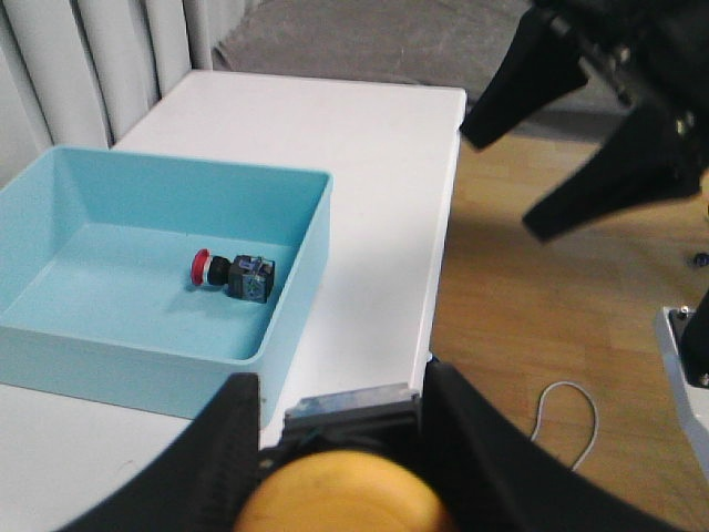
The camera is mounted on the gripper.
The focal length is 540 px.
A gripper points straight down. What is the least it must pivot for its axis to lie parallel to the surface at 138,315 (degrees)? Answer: 90°.
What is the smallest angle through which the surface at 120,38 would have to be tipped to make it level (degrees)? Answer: 82°.
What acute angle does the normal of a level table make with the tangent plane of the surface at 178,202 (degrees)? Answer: 2°.
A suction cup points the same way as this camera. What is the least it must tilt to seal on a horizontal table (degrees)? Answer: 44°.
